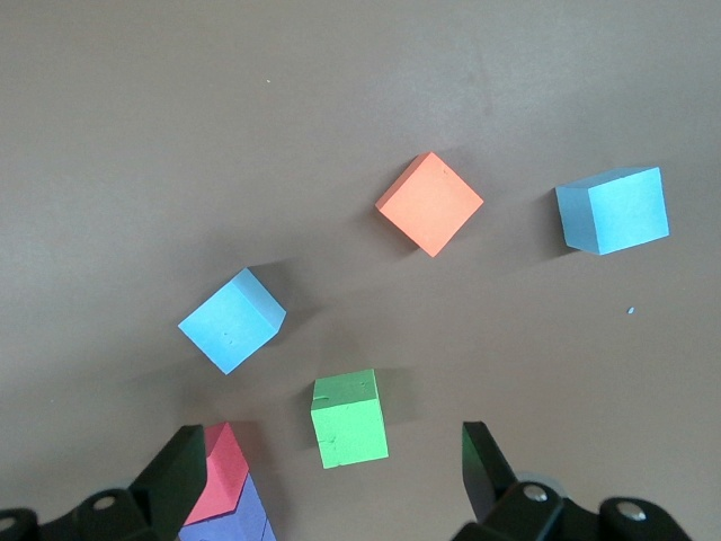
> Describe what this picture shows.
Several colored blocks in blue, orange, green, red and purple sit on a plain gray surface, with black gripper fingers visible at the bottom edge.
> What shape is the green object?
A cube
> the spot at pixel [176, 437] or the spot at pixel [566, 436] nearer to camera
the spot at pixel [176, 437]
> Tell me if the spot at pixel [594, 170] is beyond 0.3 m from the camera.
yes
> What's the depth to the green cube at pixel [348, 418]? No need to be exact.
0.38 m
